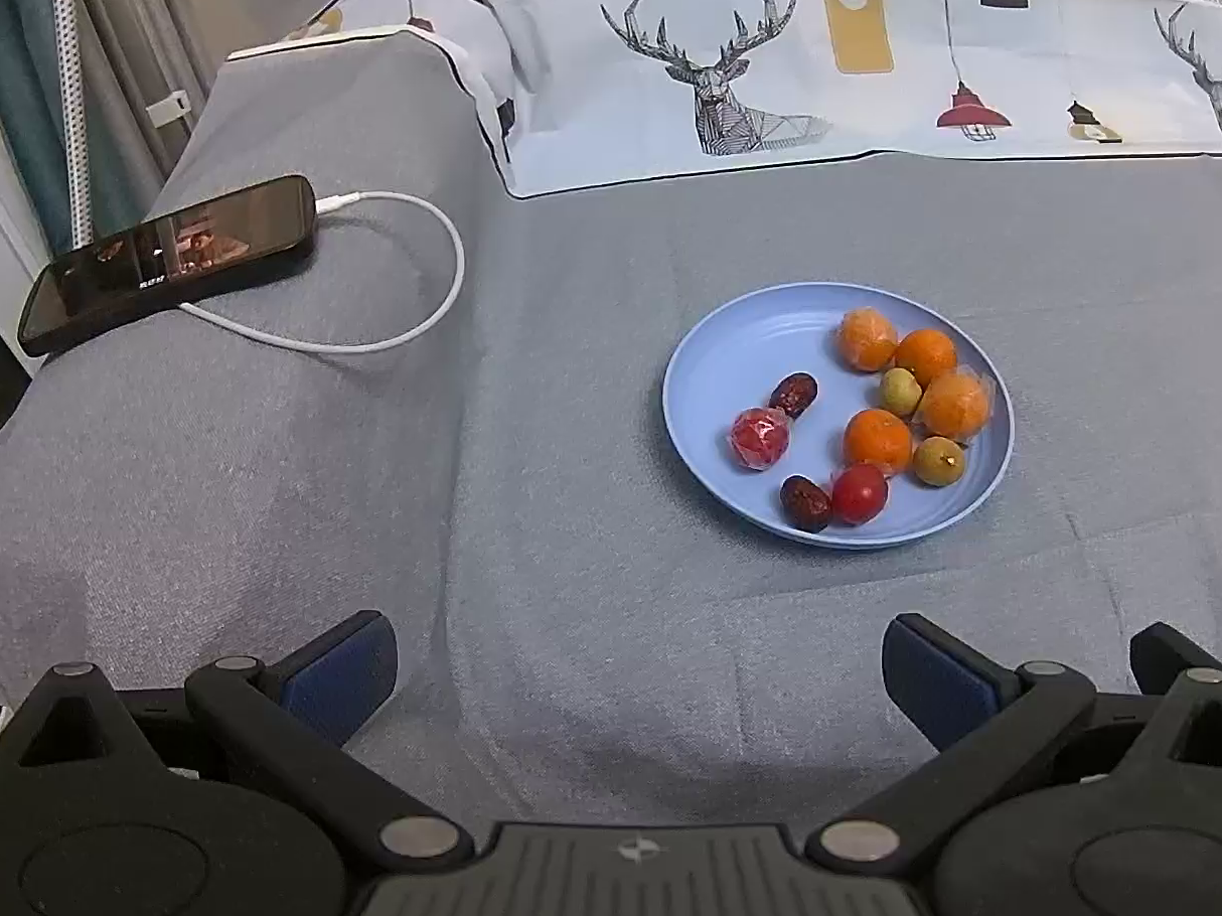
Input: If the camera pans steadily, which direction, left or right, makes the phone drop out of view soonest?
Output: right
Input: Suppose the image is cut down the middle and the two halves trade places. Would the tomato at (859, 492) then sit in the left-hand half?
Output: yes
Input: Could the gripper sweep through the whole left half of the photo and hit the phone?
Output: yes
